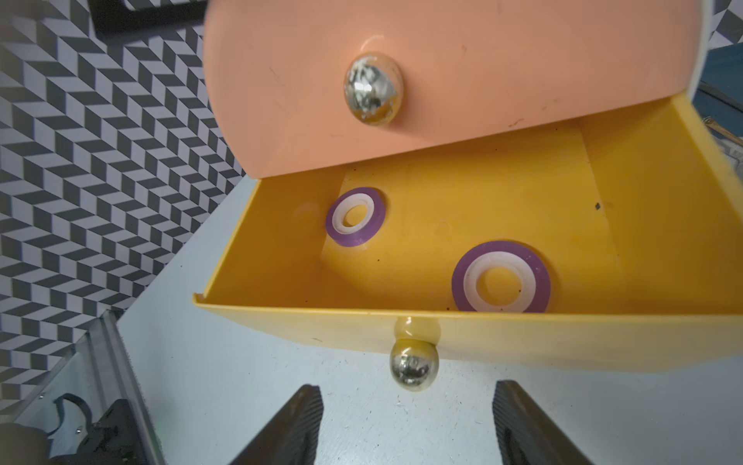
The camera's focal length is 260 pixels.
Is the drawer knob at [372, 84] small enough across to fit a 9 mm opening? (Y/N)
N.
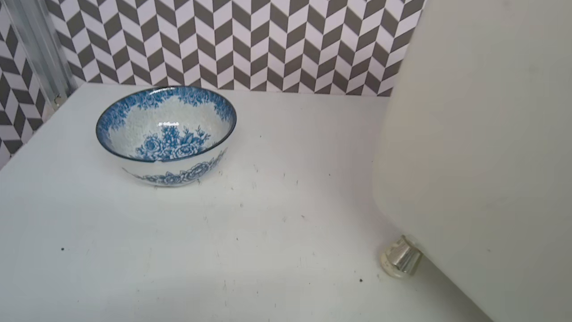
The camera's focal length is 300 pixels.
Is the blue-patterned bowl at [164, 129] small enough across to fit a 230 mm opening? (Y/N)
Y.
